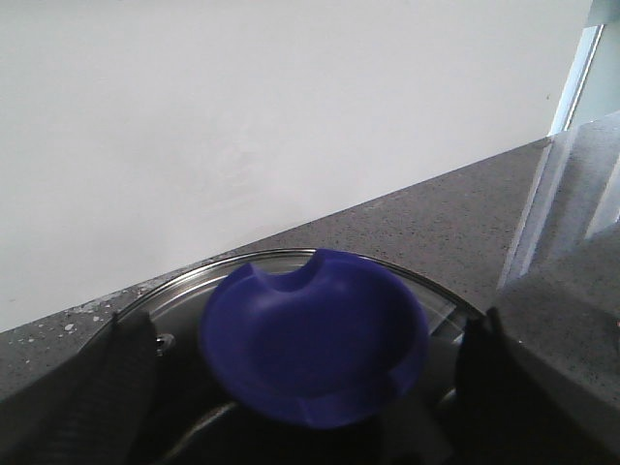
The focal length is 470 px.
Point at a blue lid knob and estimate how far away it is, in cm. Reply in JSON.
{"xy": [316, 335], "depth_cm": 13.4}
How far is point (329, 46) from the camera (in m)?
0.426
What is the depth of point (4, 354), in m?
0.355
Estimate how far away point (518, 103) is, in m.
0.622
